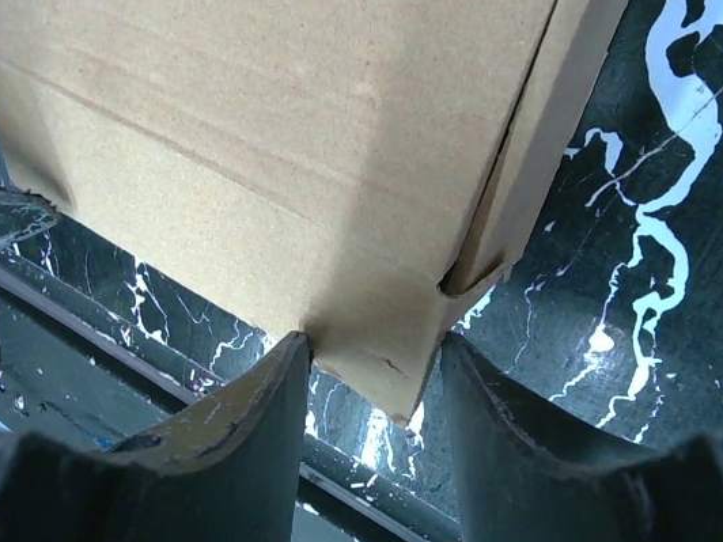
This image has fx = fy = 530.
**Question:** Depth to the spot at pixel (597, 48), please.
**Answer:** 11.8 centimetres

**Question:** Is the spot at pixel (59, 431) or the box located at (283, 110) the nearer one?
**Answer:** The box located at (283, 110)

**Question:** the camera and the spot at pixel (483, 323) more than 7.5 centimetres apart?
**Answer:** Yes

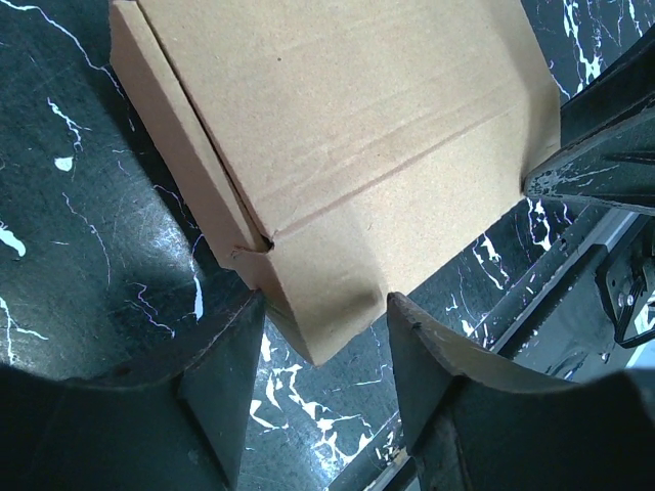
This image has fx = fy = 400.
**Question:** Depth to the spot at pixel (619, 199), please.
**Answer:** 18.4 centimetres

**Question:** Is the spot at pixel (246, 417) or the spot at pixel (151, 254) the nearer one?
**Answer:** The spot at pixel (246, 417)

**Question:** the camera and the spot at pixel (380, 303) more than 7 centimetres apart?
**Answer:** Yes

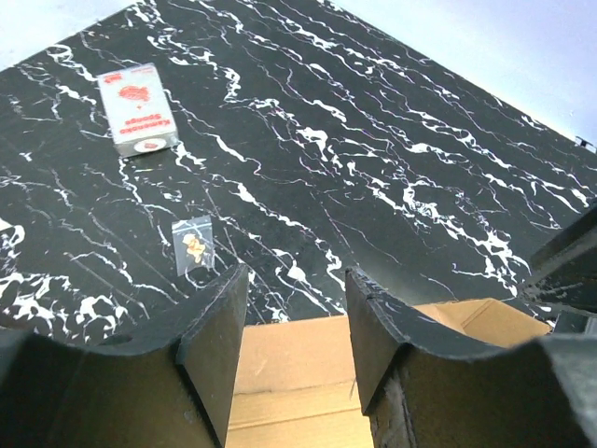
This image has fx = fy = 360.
**Question:** Depth to the spot at pixel (575, 401), please.
**Answer:** 3.2 centimetres

**Question:** Is the packet located at (136, 109) or the paper box located at (290, 383) the nearer one?
**Answer:** The paper box

**Question:** the camera and the spot at pixel (256, 168) more than 83 centimetres apart?
**Answer:** No

